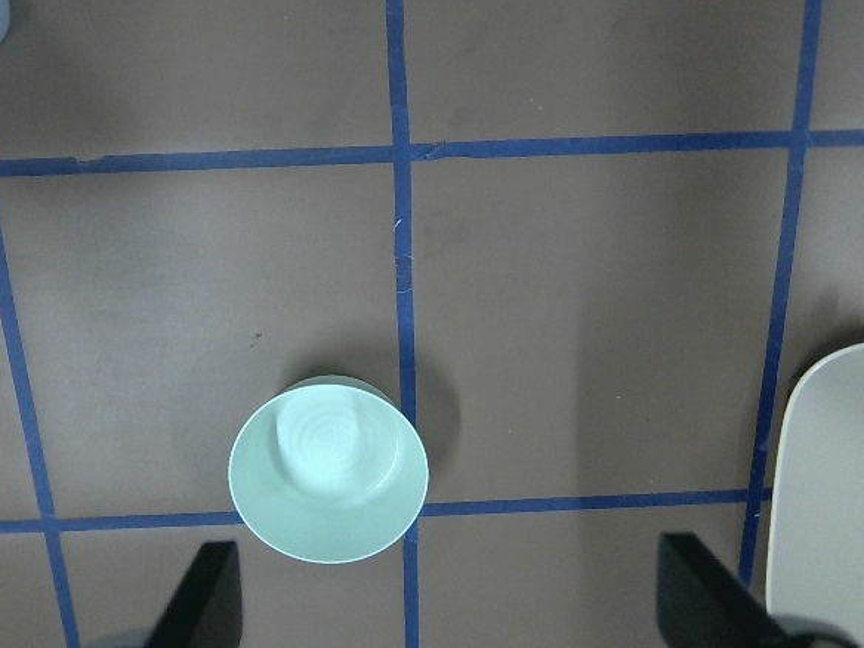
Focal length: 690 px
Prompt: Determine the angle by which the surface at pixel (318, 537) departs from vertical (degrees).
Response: 19°

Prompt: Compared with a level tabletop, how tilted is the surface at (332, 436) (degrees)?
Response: 1°

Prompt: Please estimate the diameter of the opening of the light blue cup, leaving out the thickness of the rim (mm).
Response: 113mm

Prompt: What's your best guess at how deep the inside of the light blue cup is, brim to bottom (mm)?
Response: 41mm

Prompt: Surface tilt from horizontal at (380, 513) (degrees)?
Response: 70°

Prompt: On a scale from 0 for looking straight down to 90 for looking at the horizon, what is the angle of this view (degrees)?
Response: 18°

